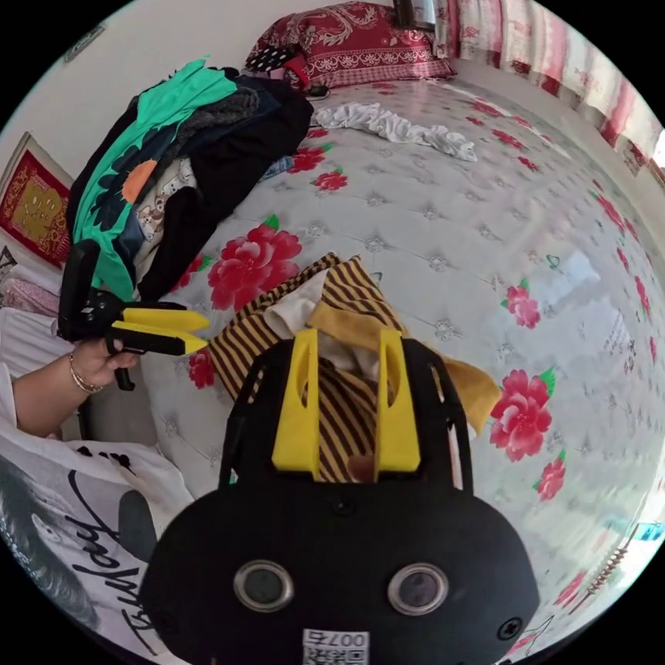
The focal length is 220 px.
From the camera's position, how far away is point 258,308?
1.009 feet

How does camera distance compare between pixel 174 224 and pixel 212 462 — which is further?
pixel 174 224

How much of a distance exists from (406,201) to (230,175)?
395 mm

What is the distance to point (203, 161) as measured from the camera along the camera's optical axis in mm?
365

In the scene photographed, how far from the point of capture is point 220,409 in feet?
1.00

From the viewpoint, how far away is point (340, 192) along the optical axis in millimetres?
404

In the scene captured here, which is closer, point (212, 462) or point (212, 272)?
point (212, 462)

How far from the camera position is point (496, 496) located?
0.678 feet

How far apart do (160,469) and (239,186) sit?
60.8cm

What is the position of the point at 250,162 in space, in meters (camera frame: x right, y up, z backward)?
(-0.195, 0.404, -0.404)

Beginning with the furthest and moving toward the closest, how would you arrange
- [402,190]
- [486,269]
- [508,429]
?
[402,190] → [486,269] → [508,429]

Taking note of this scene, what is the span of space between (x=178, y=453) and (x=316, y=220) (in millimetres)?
504

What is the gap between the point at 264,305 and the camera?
12.28 inches

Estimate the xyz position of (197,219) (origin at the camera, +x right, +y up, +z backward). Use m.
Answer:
(-0.299, 0.250, -0.390)

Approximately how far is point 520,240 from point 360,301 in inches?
14.78

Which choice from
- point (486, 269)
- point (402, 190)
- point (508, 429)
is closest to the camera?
point (508, 429)

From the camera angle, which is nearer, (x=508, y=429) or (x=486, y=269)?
(x=508, y=429)

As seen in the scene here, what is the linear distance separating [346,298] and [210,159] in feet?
1.58

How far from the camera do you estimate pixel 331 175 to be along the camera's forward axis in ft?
1.41

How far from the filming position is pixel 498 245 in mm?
317

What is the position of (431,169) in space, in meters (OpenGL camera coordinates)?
(0.230, 0.386, -0.397)

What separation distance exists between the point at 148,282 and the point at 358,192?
0.50 m

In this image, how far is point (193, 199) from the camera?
36.7 centimetres
